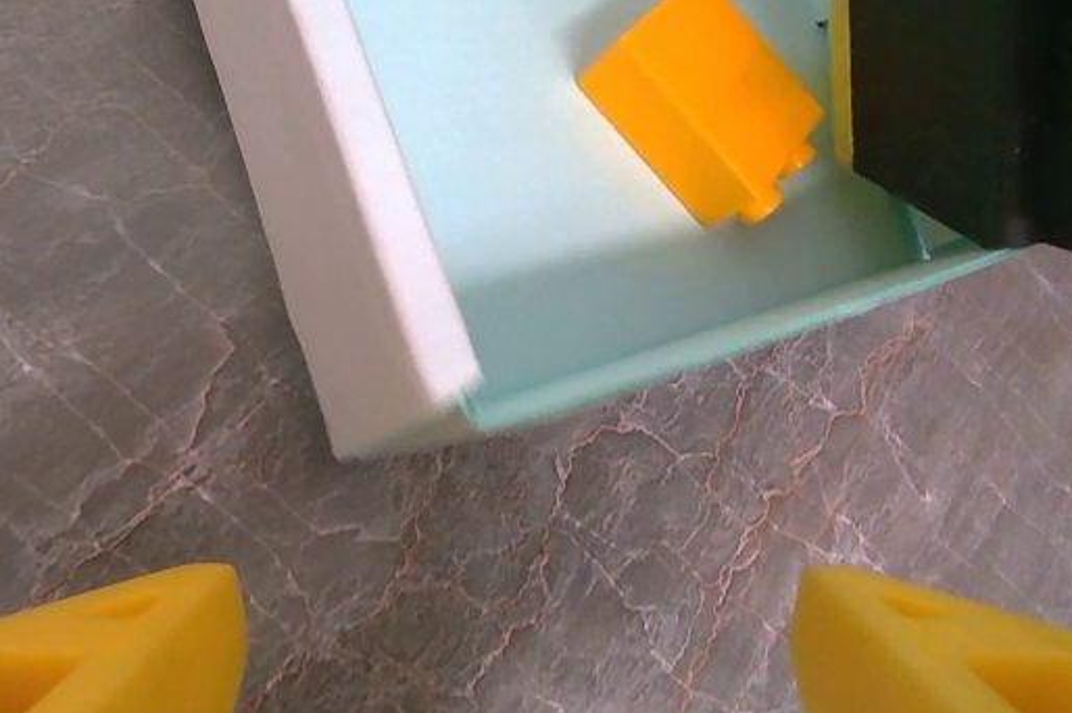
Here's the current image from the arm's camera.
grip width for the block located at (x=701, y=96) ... 41 millimetres.
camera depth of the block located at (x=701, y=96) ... 148 millimetres.
